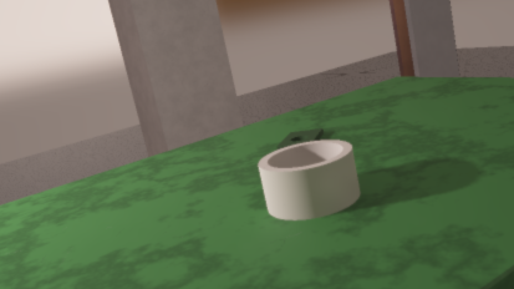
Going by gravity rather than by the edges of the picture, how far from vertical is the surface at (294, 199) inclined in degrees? 0 deg
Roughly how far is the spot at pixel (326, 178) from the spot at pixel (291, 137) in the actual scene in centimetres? 29 cm
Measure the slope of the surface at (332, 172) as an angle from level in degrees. 90 deg
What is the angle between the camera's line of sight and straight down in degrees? 76 deg
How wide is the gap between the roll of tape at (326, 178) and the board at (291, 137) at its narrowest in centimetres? 15 cm
